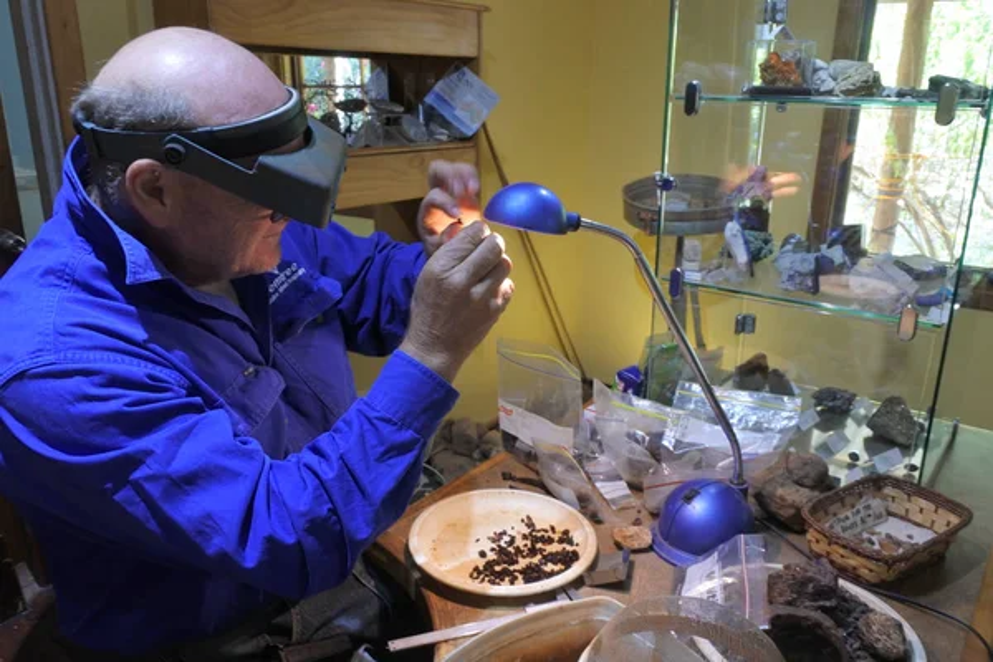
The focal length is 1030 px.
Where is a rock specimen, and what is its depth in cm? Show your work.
Position in the image: (791, 487)
Opposite edges: (767, 512), (821, 459)
Size in pixels = √((821 − 767)² + (512 − 459)²) = 76 px
Real size ≈ 8.7 cm
Distance from the camera = focal length × real size ÷ size in pixels = 1030 × 8.7 ÷ 76 = 117.9 cm
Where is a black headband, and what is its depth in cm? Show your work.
Position in the image: (204, 138)
Opposite edges: (86, 148), (307, 124)
Size in pixels = √((307 − 86)² + (148 − 124)²) = 222 px
Real size ≈ 19.3 cm
Distance from the camera = focal length × real size ÷ size in pixels = 1030 × 19.3 ÷ 222 = 89.5 cm
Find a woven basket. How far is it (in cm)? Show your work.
Position in the image: (899, 507)
Opposite edges: (808, 535), (972, 517)
Size in pixels = √((972 − 808)² + (535 − 517)²) = 165 px
Real size ≈ 17.4 cm
Distance from the camera = focal length × real size ÷ size in pixels = 1030 × 17.4 ÷ 165 = 108.6 cm
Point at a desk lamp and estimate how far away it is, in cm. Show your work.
Position in the image: (692, 500)
Opposite edges: (540, 186), (725, 540)
Size in pixels = √((725 − 540)² + (540 − 186)²) = 399 px
Real size ≈ 41.8 cm
Distance from the camera = focal length × real size ÷ size in pixels = 1030 × 41.8 ÷ 399 = 107.9 cm
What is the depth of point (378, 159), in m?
1.68
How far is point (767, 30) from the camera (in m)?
1.37
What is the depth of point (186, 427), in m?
0.86
